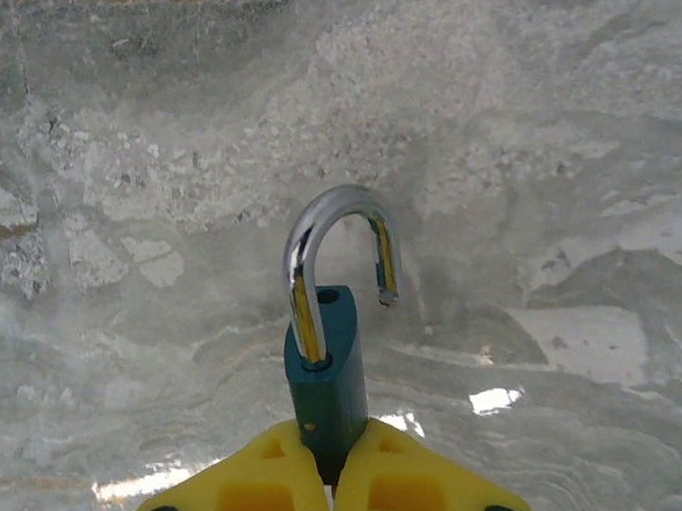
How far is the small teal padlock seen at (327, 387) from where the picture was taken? approximately 0.074 m
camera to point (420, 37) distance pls approximately 0.113 m
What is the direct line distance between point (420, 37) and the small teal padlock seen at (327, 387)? approximately 0.083 m
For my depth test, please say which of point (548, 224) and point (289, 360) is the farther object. point (548, 224)
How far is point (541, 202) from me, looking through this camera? approximately 0.118 m
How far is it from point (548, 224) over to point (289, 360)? approximately 0.074 m
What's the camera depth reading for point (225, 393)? approximately 0.129 m
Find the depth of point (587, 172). approximately 0.116 m
